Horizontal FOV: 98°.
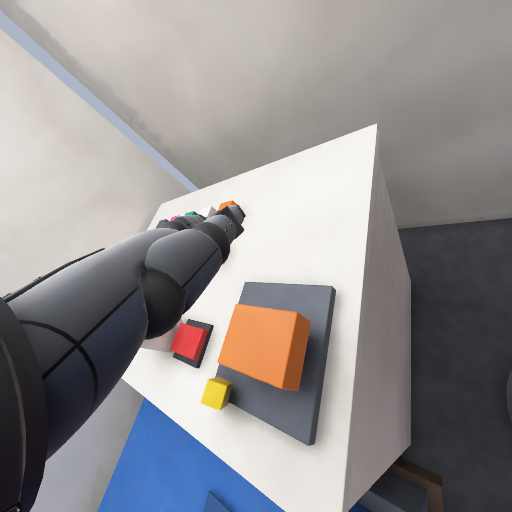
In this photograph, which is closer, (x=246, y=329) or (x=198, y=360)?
(x=246, y=329)

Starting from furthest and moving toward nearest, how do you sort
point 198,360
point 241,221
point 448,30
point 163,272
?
point 448,30 → point 198,360 → point 241,221 → point 163,272

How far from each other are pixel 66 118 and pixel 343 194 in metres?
0.999

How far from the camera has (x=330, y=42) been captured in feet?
1.854

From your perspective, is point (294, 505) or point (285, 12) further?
point (285, 12)

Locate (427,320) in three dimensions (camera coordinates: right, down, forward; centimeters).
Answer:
(69.0, 26.0, 88.5)

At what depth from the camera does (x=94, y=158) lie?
2.786ft

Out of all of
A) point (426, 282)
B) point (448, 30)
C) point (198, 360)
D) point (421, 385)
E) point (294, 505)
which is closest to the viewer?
point (294, 505)

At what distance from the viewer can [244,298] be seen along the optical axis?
40.1cm

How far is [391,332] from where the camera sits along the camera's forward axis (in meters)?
0.535

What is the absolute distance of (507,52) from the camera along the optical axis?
498 mm

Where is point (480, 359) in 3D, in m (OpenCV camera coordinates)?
(0.768, 0.354, 0.752)

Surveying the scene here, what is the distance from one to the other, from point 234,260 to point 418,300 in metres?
0.876

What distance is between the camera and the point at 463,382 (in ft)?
2.460

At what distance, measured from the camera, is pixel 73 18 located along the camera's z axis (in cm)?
67.7

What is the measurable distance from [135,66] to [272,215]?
30.15 inches

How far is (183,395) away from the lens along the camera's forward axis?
0.399m

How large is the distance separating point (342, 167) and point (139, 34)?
75.8 centimetres

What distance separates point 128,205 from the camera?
3.076 feet

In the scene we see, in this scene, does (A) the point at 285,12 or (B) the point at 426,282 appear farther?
(B) the point at 426,282

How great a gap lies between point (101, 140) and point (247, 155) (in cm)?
58.2

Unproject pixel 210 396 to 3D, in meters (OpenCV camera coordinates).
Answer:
(-0.061, 0.189, 0.296)

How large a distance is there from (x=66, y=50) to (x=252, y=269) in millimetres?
1049
